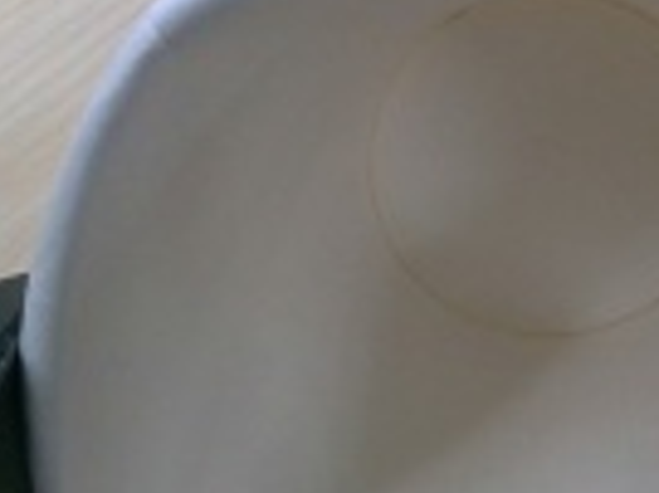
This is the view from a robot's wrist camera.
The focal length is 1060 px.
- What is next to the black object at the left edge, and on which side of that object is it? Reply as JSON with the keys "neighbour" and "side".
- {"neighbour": "pale cup", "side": "right"}
- The cup near <563, 407> vs the point at <197, 485>, which is nearer the lens? Answer in JSON.
- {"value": "point at <197, 485>"}
- How distant is the point at <495, 461> from the point at <510, 388>? Answer in millimetres. Answer in JSON.
- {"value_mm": 12}
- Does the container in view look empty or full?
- Empty
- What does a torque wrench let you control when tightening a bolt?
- How much torque is applied
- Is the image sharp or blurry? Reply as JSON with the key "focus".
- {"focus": "blurry"}
- What's the length of the vector from the cup near <563, 407> to the point at <90, 192>? Answer in millimetres. Answer in JSON.
- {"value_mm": 74}
